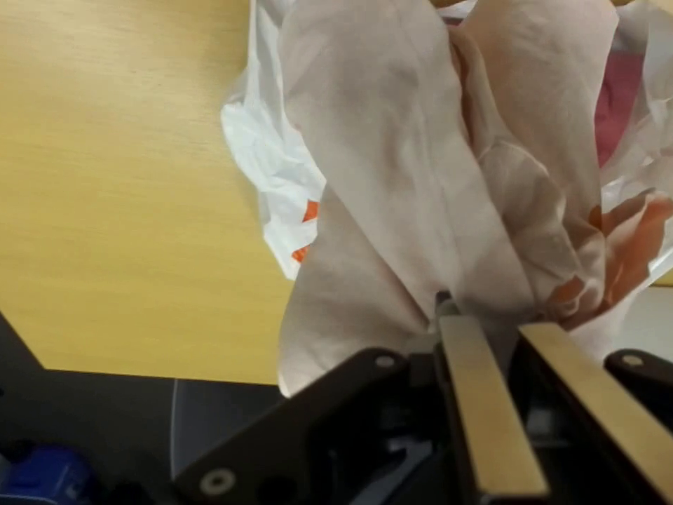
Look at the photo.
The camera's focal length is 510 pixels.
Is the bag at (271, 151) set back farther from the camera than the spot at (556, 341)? yes
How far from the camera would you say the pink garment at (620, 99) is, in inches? around 15.8 inches
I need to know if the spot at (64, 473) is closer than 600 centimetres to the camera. yes
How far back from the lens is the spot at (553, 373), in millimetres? around 110 millimetres
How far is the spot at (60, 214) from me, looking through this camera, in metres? around 0.645 metres
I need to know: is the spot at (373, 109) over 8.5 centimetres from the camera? yes
